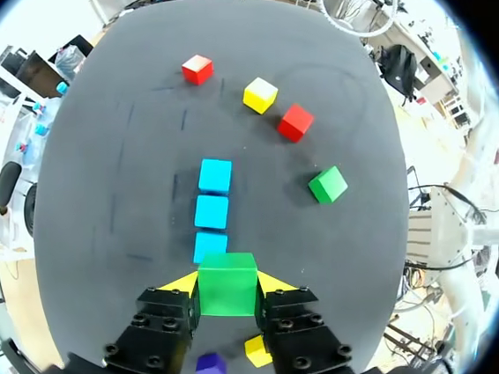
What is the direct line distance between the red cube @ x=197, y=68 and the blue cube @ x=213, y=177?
155 mm
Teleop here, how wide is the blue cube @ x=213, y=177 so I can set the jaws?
30 mm
